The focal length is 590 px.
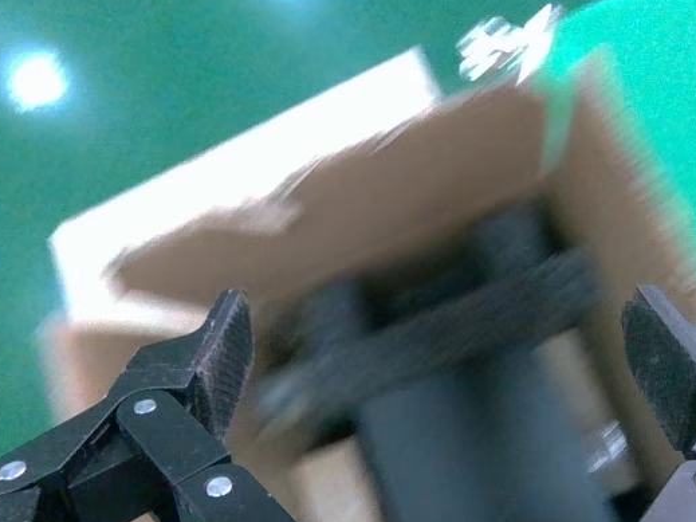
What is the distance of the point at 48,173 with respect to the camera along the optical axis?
1.762 ft

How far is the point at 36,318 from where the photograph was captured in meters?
0.521

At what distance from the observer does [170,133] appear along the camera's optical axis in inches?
20.29

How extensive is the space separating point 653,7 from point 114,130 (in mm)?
451

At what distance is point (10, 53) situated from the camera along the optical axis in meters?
0.568

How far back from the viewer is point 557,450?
0.352 m

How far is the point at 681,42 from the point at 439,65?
18.2 centimetres

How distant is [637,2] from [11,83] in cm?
54.3

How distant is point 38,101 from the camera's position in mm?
551

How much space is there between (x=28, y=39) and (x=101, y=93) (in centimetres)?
9.8

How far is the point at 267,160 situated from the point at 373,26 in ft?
0.465

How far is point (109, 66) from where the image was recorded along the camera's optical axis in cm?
54.1

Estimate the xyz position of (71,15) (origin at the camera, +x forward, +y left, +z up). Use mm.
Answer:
(561, 251, 225)

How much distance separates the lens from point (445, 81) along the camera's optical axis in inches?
18.18

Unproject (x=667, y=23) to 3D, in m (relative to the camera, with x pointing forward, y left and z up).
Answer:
(0.419, -0.239, 0.178)

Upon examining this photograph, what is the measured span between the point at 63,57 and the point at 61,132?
73mm

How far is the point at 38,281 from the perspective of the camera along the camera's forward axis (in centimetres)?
52.5

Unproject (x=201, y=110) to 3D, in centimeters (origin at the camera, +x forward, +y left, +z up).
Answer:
(51.2, 12.3, 12.7)
